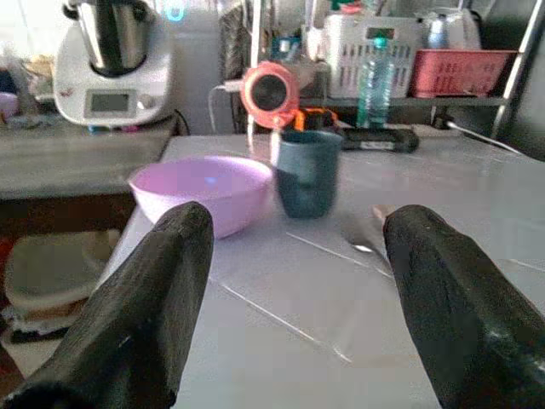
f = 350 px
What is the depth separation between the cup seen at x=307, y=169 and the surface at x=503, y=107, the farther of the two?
roughly 0.590 m
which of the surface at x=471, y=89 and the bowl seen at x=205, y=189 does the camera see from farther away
the surface at x=471, y=89
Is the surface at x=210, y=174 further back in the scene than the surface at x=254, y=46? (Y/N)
N
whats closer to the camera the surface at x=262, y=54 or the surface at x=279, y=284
the surface at x=279, y=284
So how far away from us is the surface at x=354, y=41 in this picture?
roughly 0.805 m
